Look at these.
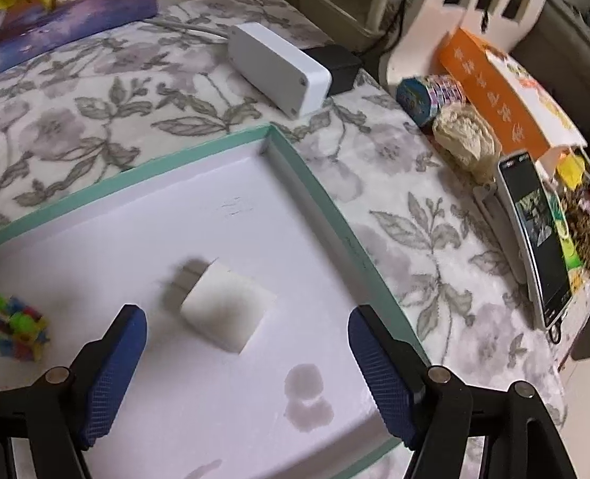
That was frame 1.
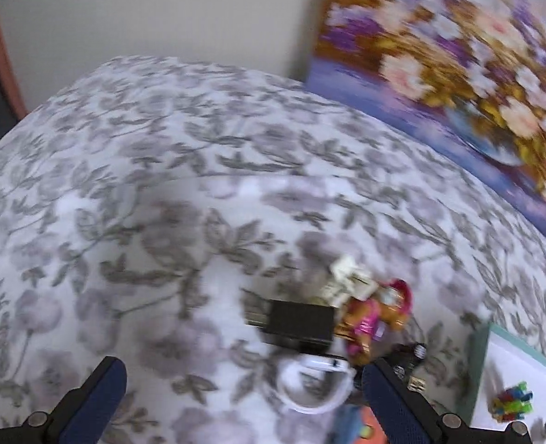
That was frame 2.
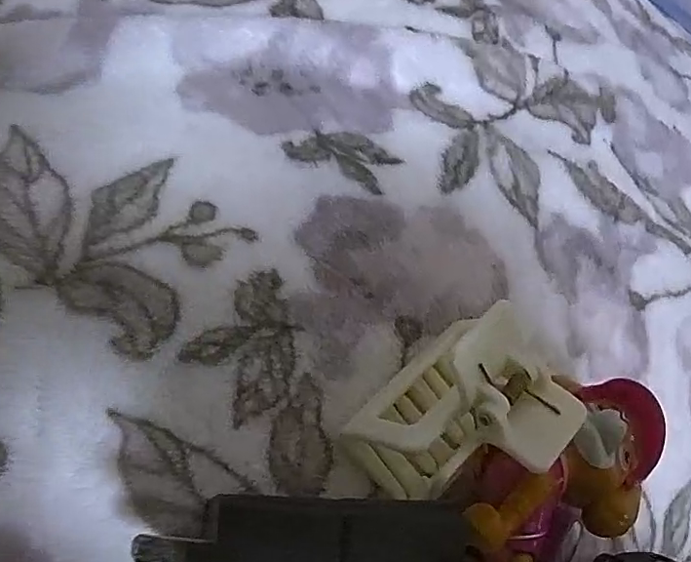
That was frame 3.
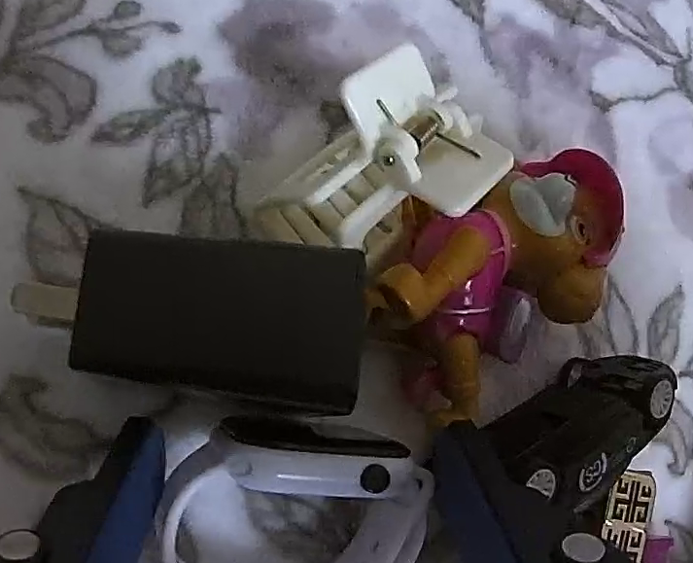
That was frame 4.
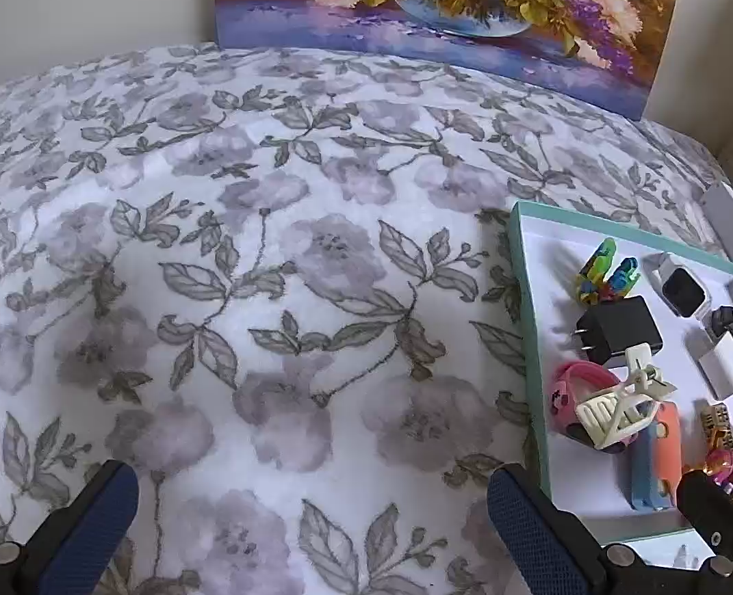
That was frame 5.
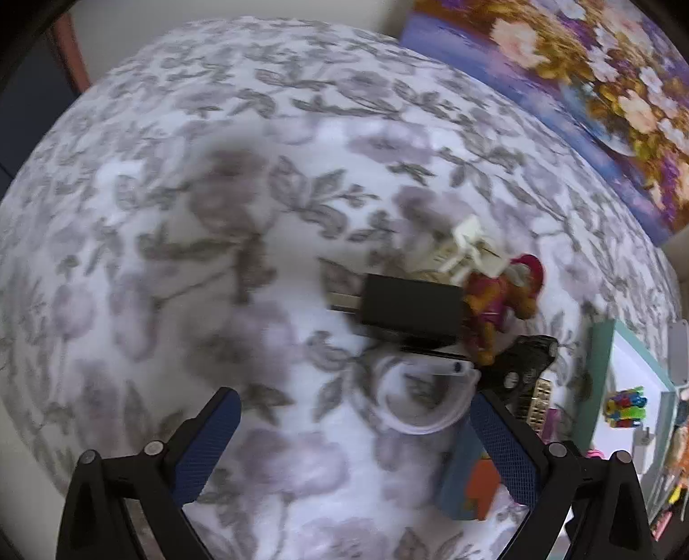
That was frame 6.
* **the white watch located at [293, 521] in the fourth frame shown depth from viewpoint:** 13.2 cm
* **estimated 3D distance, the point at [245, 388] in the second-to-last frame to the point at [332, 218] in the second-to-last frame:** 14.0 cm
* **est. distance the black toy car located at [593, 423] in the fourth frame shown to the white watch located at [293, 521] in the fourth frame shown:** 7.5 cm
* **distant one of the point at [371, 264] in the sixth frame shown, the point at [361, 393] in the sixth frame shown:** the point at [371, 264] in the sixth frame shown
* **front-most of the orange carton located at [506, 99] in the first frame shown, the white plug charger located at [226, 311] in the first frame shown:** the white plug charger
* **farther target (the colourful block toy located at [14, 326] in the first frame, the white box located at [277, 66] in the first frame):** the white box
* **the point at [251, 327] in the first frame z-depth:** 17.1 cm
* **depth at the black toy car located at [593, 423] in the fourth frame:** 13.2 cm
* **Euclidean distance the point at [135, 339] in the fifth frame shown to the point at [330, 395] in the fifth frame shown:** 12.9 cm
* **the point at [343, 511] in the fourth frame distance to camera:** 13.6 cm
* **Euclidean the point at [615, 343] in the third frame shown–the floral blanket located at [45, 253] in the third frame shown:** 18.8 cm
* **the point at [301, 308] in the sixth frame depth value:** 16.0 cm
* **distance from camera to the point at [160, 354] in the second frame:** 19.7 cm
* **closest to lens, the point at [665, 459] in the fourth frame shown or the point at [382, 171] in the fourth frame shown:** the point at [382, 171] in the fourth frame shown
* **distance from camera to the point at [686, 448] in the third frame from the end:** 17.5 cm
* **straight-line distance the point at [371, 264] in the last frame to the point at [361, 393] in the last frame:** 7.9 cm
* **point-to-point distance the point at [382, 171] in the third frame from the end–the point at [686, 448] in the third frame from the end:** 14.7 cm
